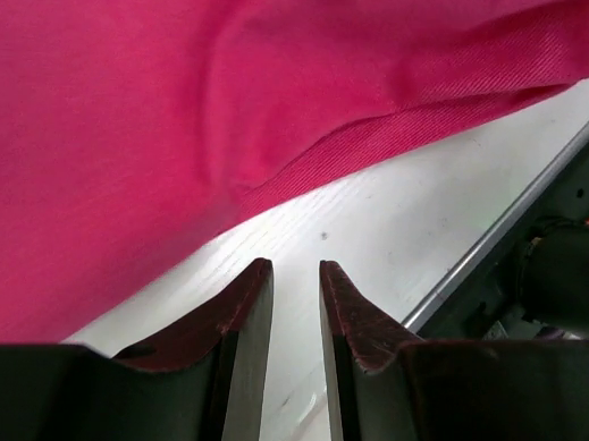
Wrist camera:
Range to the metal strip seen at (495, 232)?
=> ~0.262 meters
